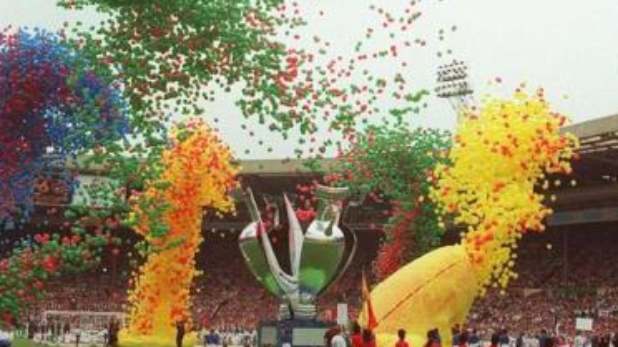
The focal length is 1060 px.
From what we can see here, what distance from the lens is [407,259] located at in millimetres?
43348

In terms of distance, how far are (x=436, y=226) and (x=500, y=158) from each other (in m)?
15.1

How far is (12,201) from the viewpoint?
32.8 metres

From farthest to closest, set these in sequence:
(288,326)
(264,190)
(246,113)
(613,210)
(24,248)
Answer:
(264,190), (613,210), (288,326), (24,248), (246,113)

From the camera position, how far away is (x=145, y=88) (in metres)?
27.8

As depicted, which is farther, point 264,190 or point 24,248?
point 264,190

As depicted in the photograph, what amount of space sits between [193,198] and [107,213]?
990cm

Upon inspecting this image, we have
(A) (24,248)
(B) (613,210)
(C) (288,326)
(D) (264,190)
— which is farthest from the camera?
(D) (264,190)

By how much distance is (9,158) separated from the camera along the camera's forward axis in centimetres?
3237

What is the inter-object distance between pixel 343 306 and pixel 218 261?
38305 mm

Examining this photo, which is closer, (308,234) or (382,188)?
(308,234)

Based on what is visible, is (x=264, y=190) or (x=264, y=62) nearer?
(x=264, y=62)

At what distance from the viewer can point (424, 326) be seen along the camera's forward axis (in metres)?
28.4

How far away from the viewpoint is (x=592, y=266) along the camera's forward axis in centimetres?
5807

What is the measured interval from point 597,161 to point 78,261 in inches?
1165

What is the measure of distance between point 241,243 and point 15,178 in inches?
353

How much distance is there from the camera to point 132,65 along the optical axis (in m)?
28.1

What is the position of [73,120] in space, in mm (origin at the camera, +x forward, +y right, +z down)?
(31655, -6921, -1572)

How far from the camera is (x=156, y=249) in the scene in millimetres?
38757

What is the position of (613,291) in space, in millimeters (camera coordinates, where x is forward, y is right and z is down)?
(54575, 15882, 6157)

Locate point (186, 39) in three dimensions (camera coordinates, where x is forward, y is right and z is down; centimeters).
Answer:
(2822, -323, -357)

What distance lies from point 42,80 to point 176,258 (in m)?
10.3

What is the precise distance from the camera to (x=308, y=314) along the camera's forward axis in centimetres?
3724
